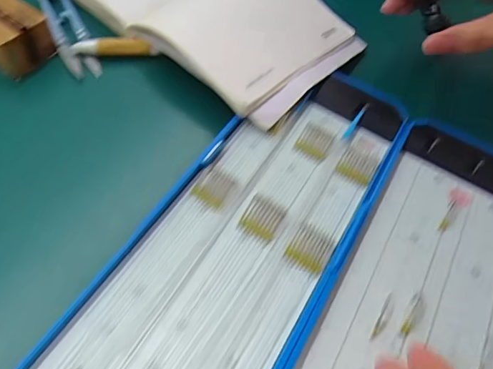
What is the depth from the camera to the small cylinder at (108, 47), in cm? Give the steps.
Opposite edges: (70, 48), (152, 46)
Physical span parallel to the image plane ≈ 5.7 cm
Apparent span = √((152 − 70)² + (48 − 46)²) = 82 px
Focal length ≈ 420 px
Distance = focal length × physical span ÷ apparent span = 420 × 5.7 ÷ 82 = 29.2 cm
